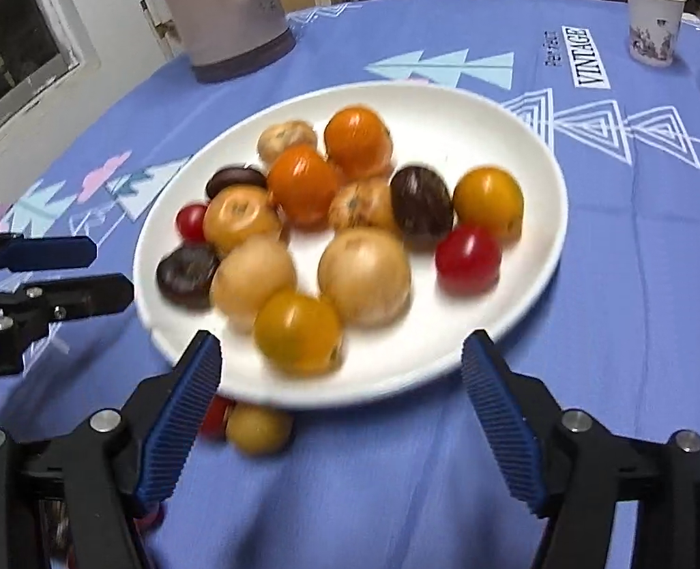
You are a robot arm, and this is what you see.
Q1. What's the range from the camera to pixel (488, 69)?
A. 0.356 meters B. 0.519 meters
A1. A. 0.356 meters

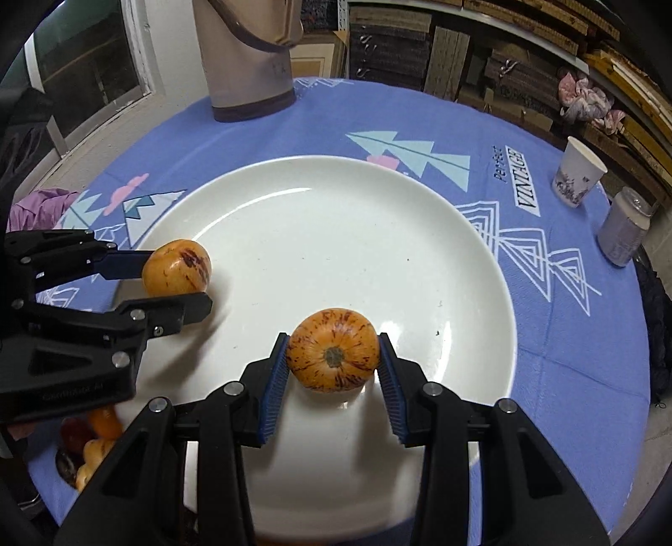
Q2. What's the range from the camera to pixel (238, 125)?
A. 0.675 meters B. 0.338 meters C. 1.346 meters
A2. B. 0.338 meters

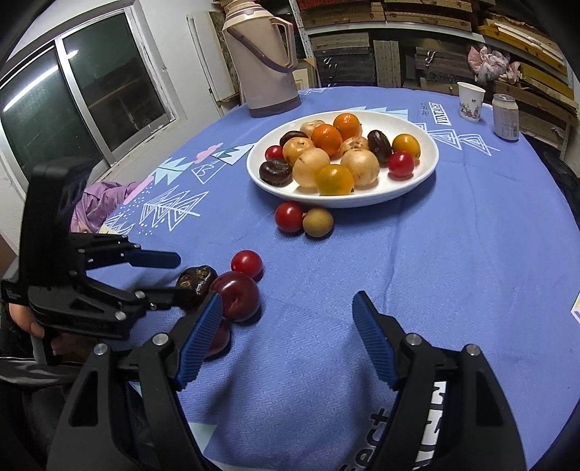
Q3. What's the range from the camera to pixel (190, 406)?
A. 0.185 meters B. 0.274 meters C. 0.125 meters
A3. C. 0.125 meters

